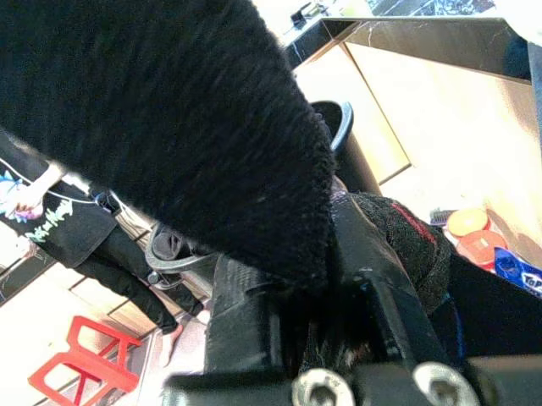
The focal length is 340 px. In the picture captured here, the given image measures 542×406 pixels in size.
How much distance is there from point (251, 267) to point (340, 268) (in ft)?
0.050

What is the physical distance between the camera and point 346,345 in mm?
61

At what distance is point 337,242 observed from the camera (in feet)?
0.207

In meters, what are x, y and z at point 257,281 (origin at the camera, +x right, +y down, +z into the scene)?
(-0.002, 0.014, 0.060)

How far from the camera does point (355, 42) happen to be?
3.177ft

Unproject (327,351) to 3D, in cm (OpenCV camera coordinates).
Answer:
(1.0, 2.8, 6.4)

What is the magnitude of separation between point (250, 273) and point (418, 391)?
0.109 feet

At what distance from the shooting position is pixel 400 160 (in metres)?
1.248

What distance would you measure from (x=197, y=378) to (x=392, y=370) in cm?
3.3

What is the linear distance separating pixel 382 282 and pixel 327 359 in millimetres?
19

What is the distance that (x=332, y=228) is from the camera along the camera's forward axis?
0.067 meters

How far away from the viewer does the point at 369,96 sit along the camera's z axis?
1155 mm

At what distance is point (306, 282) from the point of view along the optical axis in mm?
61

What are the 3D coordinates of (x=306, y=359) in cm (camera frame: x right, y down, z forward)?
(0.7, 3.0, 6.5)

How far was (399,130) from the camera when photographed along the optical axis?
1129 mm

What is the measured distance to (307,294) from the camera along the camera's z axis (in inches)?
2.44

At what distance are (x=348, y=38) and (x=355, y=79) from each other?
0.583ft
